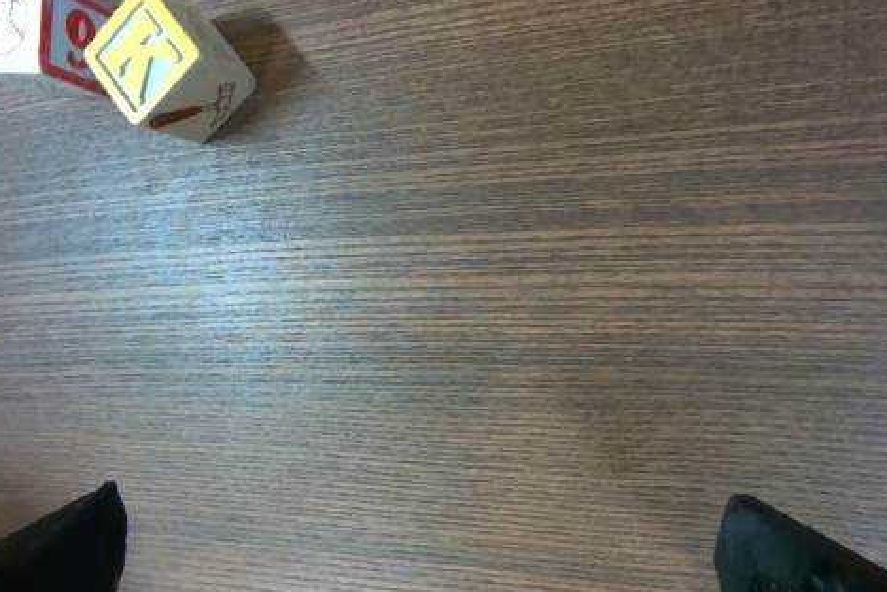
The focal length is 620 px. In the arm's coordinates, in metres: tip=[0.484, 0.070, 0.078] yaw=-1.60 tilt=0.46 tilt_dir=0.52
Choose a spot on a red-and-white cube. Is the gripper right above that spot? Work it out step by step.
Red-and-white cube: pixel (34, 19)
Spot straight below the gripper: (499, 408)
Gap right in the image: about -0.137 m
Gap up in the image: about 0.116 m
Image right, in the arm's axes = (cos(yaw), sin(yaw)) = (cos(-1.60), sin(-1.60)) = (-0.029, -1.000)
Image up, in the arm's axes = (-sin(yaw), cos(yaw)) = (1.000, -0.029)
Move = gap right * image right + gap up * image up = -0.137 * (-0.029, -1.000) + 0.116 * (1.000, -0.029) = (0.120, 0.134) m
Target = tip + move = (0.484, 0.070) + (0.120, 0.134) = (0.604, 0.204) m
Distance to move = sqrt(0.120^2 + 0.134^2) = 0.180 m
Lined up (within 0.02 m)? 0.180 >= 0.02, so no
